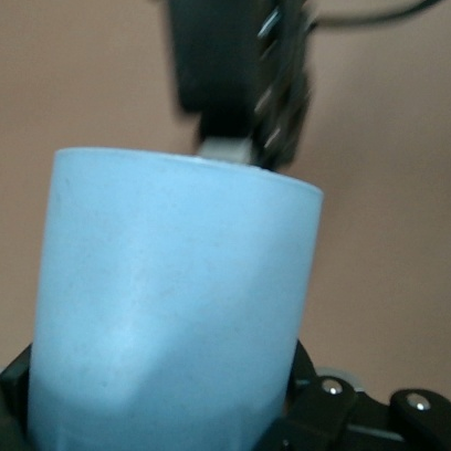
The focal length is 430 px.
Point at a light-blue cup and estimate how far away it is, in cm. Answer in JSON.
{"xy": [178, 257], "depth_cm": 9.9}
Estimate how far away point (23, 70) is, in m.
0.56
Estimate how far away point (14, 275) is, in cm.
51.5
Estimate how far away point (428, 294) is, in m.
0.49
